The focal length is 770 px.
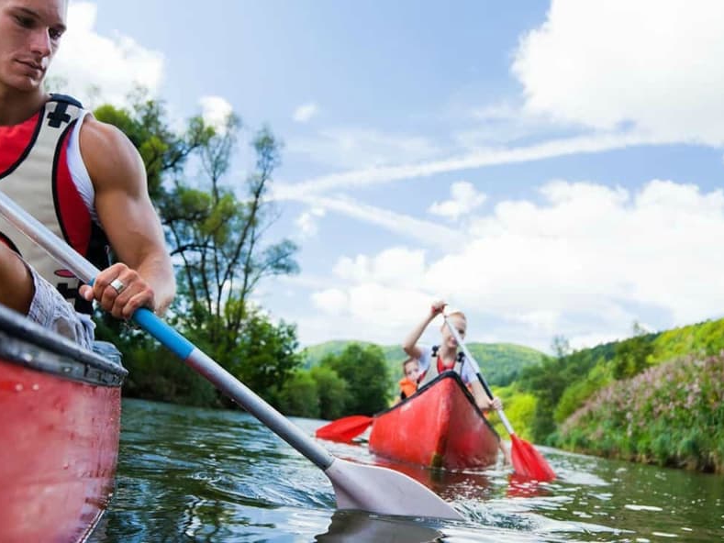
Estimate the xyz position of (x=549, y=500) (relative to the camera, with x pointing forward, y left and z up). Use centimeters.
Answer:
(492, -119, -145)

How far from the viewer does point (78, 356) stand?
4.73 ft

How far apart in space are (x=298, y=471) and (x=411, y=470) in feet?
5.14

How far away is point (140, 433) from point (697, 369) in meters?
8.09

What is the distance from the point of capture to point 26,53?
2.30 meters

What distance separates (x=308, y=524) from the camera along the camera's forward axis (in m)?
2.90

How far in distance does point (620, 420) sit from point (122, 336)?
1182cm

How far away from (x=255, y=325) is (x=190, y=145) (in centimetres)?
597

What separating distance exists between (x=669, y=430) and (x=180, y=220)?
16.6 metres

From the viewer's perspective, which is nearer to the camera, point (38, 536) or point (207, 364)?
point (38, 536)

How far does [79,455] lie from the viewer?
171 centimetres

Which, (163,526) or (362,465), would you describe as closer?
(163,526)

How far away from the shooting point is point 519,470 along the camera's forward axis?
697cm

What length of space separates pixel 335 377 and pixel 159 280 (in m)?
27.5

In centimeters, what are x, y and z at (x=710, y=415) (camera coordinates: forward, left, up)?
(1011, -454, -187)

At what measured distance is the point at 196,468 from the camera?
14.4ft

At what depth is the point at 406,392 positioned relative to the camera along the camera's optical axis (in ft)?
33.4

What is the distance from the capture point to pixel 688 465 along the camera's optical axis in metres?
10.6

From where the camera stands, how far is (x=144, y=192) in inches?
100

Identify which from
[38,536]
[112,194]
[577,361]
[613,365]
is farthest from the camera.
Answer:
[577,361]

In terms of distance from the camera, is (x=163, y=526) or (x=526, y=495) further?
(x=526, y=495)

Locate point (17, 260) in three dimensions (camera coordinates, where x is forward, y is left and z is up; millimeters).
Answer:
(1808, 809, 27)

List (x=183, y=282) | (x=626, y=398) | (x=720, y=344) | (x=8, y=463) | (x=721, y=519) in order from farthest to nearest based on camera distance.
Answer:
(x=183, y=282) → (x=626, y=398) → (x=720, y=344) → (x=721, y=519) → (x=8, y=463)
